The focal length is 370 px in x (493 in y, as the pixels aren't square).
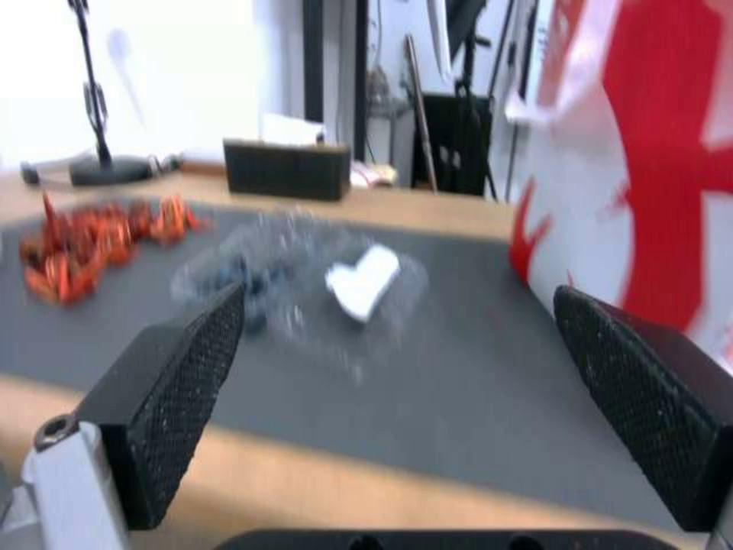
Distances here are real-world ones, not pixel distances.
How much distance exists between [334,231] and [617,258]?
39.0cm

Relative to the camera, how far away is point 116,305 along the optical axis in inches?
14.86

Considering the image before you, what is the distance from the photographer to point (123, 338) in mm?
334

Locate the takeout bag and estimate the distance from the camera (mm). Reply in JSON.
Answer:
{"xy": [633, 168], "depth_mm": 252}

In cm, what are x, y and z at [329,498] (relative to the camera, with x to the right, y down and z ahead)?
(-2.2, 9.8, 21.7)

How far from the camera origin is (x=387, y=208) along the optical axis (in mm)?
696

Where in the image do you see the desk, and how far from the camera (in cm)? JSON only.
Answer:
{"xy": [321, 481], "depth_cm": 22.5}

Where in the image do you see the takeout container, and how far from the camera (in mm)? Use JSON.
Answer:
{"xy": [298, 283], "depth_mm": 429}

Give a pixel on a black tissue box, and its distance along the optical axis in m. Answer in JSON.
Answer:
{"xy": [286, 169], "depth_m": 0.685}

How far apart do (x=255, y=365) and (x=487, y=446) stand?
0.188 m

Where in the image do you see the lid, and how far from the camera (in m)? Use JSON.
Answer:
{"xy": [366, 287], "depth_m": 0.370}

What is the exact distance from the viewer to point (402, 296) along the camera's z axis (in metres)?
0.417

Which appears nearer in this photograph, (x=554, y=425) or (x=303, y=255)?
(x=554, y=425)

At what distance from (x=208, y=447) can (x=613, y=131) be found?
1.072ft

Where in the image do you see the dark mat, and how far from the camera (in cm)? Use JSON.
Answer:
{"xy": [473, 366], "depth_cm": 32.1}

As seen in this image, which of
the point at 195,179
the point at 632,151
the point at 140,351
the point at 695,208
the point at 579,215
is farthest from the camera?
the point at 195,179

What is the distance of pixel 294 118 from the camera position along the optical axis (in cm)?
101.3

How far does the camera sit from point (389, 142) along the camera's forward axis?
6.061 feet

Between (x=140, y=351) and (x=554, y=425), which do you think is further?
(x=554, y=425)

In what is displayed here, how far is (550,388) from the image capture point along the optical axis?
300mm

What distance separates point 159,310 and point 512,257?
40.9 centimetres

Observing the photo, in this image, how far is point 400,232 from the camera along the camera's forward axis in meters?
0.587

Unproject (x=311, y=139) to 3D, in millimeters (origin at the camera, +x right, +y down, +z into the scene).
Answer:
(-106, -194, 702)
